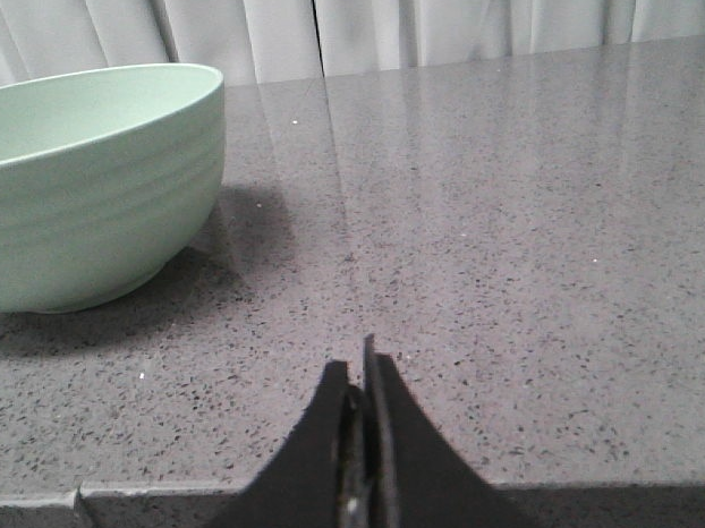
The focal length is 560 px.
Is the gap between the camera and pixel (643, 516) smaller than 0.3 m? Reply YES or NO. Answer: YES
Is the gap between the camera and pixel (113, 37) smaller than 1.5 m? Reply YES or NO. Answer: YES
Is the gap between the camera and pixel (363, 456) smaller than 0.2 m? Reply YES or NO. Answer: YES
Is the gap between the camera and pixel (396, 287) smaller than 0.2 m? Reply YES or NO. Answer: NO
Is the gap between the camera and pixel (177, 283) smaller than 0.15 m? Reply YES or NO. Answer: NO
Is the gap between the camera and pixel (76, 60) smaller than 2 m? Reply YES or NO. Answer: YES
